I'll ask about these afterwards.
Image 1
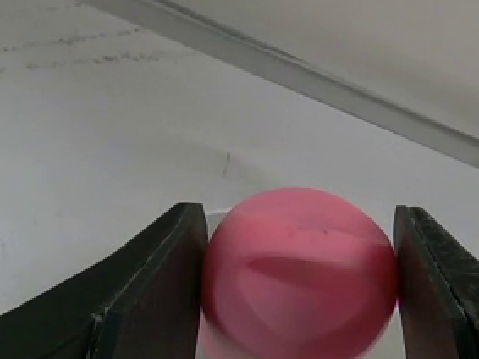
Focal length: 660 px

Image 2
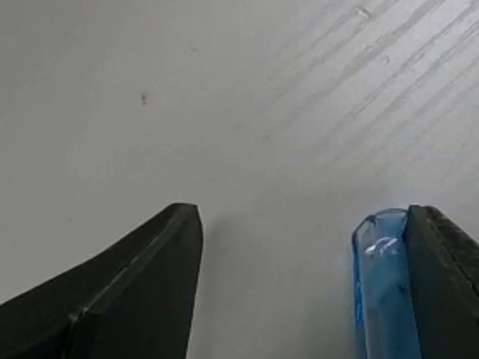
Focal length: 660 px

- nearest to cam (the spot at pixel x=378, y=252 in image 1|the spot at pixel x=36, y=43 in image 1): The spot at pixel x=378, y=252 in image 1
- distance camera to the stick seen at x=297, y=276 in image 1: 5.2 inches
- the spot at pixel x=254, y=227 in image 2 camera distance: 6.7 inches
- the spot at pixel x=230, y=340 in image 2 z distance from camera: 6.8 inches
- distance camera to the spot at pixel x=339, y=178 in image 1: 16.4 inches
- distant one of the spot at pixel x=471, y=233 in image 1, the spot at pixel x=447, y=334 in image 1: The spot at pixel x=471, y=233 in image 1
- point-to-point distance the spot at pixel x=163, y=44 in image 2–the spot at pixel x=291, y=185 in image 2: 2.0 inches
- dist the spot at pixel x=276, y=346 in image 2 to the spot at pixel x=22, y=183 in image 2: 3.2 inches
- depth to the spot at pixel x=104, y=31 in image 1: 16.8 inches
